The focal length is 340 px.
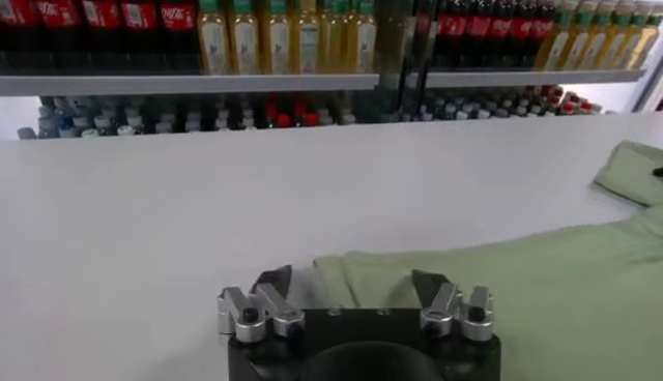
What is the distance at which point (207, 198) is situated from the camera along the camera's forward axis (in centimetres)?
29.5

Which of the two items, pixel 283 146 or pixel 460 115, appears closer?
pixel 283 146

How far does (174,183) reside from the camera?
30.7 centimetres

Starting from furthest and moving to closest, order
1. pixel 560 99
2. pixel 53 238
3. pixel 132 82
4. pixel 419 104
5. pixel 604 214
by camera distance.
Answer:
pixel 560 99, pixel 419 104, pixel 132 82, pixel 604 214, pixel 53 238

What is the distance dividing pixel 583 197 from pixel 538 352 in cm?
22.0

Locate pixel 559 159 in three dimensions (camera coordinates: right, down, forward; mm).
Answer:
(276, -44, 410)

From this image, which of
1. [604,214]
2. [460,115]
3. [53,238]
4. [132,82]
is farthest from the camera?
[460,115]

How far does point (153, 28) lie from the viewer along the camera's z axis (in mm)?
707

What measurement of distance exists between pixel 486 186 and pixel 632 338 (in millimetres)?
168

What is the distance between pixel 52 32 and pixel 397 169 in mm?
746

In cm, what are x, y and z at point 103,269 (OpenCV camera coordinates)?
(-15.1, 4.8, 22.3)

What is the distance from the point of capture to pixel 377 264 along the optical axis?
0.798ft

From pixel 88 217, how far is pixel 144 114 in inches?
29.54

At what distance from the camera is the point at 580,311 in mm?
227

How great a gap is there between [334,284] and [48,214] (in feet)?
0.747

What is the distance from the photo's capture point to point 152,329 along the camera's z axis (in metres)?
0.193

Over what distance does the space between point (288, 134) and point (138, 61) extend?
54.5 centimetres

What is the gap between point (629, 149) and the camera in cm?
44.9

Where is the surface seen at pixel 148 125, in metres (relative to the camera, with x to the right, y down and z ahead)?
(-0.471, -0.181, 0.875)

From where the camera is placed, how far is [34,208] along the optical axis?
0.266m

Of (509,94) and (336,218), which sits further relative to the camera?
(509,94)

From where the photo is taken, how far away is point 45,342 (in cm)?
18.2

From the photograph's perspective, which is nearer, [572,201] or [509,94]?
[572,201]
